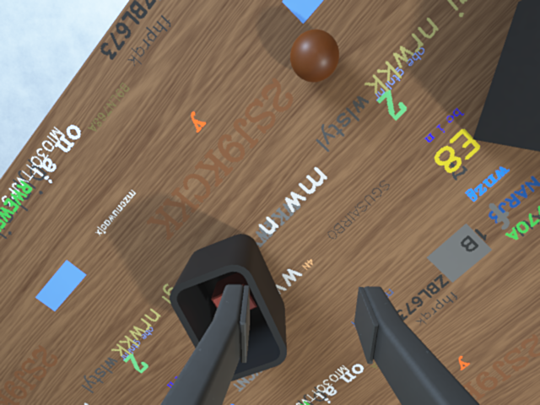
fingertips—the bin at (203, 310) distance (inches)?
approx 9 inches
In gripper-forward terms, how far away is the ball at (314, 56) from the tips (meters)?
0.17 meters along the approach axis.
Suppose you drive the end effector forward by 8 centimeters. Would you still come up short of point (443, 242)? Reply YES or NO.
YES
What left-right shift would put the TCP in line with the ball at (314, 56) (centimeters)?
2 centimeters to the right, approximately.
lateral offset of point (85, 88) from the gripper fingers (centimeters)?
Should be 18 centimeters to the left.
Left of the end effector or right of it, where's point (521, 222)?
right
